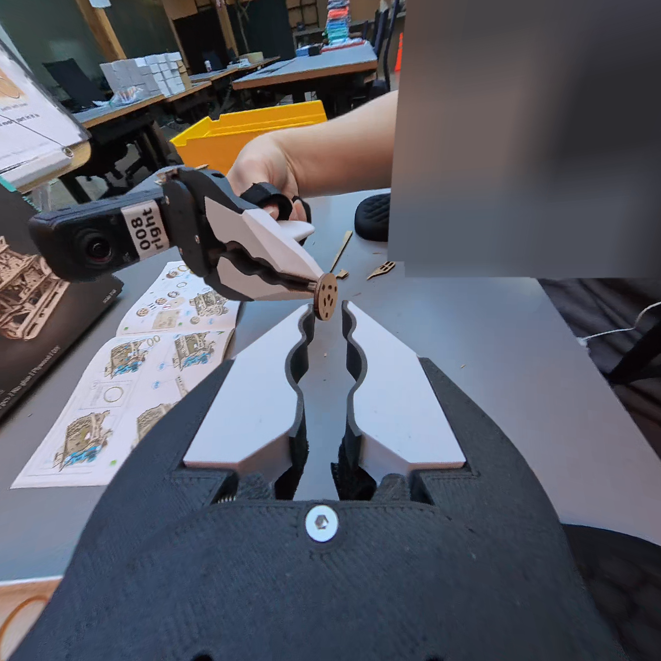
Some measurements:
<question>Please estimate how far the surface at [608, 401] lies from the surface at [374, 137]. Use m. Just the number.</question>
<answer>0.293</answer>
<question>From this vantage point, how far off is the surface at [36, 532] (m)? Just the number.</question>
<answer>0.190</answer>
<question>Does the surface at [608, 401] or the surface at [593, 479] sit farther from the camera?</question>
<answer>surface at [608, 401]</answer>
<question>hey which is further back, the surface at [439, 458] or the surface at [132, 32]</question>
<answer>surface at [132, 32]</answer>
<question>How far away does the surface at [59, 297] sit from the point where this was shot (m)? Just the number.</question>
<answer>0.301</answer>
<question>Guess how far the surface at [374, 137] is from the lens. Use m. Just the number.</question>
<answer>0.260</answer>
